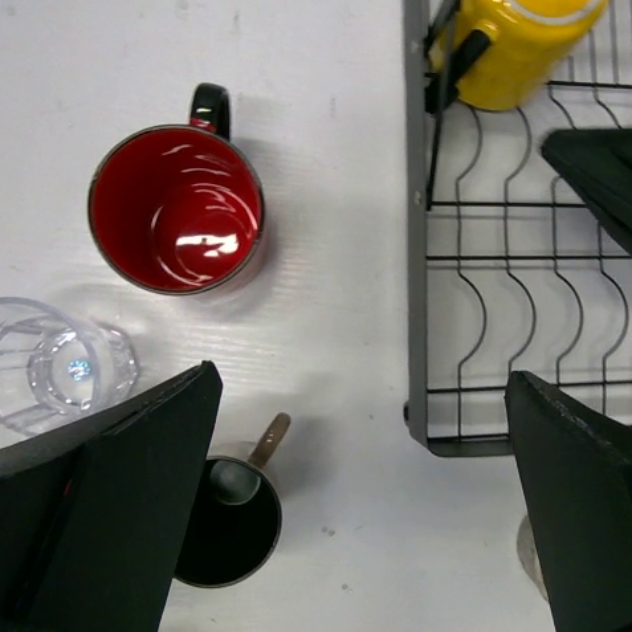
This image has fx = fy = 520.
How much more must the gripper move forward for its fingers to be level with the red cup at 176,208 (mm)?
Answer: 190mm
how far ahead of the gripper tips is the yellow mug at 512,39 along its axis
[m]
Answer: 0.217m
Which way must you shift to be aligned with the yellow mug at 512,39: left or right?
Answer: right
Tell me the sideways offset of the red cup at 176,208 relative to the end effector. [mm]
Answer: 133mm left
